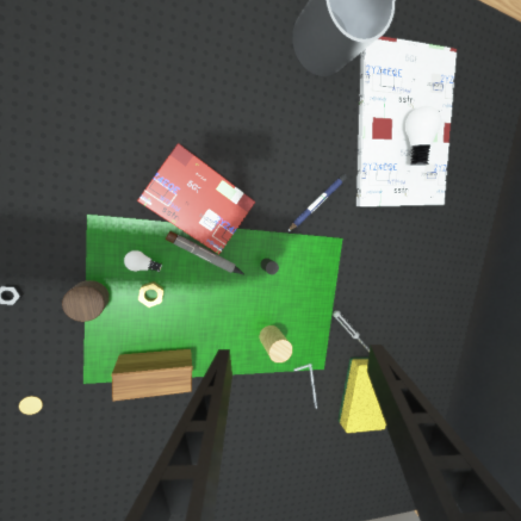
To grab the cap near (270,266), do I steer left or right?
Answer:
The cap near (270,266)? left.
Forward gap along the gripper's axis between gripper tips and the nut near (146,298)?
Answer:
Approx. 23.1 cm.
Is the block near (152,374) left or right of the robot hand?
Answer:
Left, judging by the image.
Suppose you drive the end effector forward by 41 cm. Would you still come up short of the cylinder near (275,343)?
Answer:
no
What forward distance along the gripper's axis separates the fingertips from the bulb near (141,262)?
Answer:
23.1 cm ahead.
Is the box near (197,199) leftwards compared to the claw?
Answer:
yes
